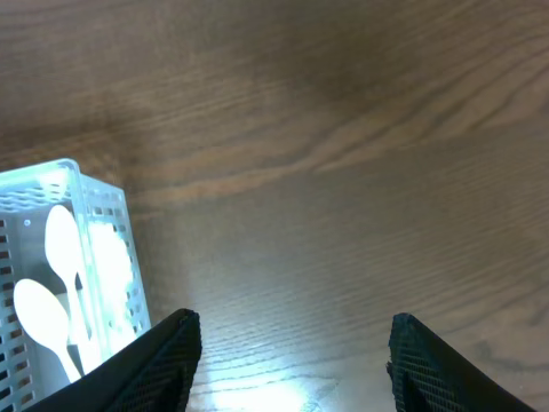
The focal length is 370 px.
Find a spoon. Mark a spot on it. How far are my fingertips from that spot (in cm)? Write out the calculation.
Where the fingertips would meet: pixel (292, 340), depth ≈ 9.5 cm
Spoon: pixel (40, 310), depth ≈ 30.6 cm
Ahead = object depth - fingertip depth = 30.6 - 9.5 = 21.1 cm
Right of the fingertips ≈ -21.0 cm
Down from the fingertips ≈ 5.4 cm
Straight-line distance = sqrt(ahead^2 + right^2 + down^2) = sqrt(21.1^2 + (-21.0)^2 + 5.4^2) = 30.3 cm
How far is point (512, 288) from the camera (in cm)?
32.5
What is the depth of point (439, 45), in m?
0.337
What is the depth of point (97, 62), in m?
0.338
